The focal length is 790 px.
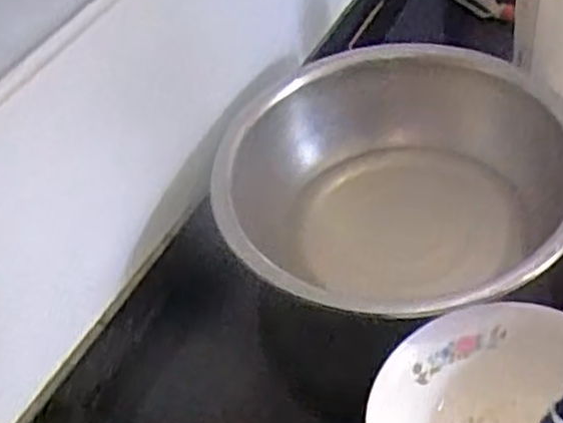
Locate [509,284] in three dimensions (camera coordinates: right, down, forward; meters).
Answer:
(0.187, 0.059, 0.627)

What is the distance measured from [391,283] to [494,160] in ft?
0.583

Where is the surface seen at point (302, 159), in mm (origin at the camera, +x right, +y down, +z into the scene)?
(23, -52, 825)

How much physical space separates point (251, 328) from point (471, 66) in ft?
1.157

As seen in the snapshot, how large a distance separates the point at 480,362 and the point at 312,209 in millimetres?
242

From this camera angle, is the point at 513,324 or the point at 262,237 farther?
the point at 262,237

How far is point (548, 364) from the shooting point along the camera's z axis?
0.670 metres

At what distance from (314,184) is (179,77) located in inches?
17.24

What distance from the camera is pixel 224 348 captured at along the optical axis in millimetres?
758

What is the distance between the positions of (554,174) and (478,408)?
0.269 m

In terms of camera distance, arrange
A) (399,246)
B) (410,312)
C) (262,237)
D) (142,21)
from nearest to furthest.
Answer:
(410,312)
(262,237)
(399,246)
(142,21)

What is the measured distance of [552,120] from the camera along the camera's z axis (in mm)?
786

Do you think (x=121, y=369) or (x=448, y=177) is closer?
(x=121, y=369)

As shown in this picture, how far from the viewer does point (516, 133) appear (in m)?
0.814

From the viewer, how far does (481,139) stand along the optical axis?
839 mm

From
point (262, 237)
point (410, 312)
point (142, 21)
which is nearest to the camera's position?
point (410, 312)

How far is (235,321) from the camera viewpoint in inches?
29.77

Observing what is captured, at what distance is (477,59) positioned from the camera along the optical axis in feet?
2.686

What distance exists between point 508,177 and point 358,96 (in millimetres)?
185

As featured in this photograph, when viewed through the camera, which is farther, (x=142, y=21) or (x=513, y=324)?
(x=142, y=21)

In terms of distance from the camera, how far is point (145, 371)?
0.750m

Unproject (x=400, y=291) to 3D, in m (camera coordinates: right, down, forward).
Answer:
(0.121, 0.081, 0.791)

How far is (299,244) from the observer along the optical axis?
76.9 centimetres
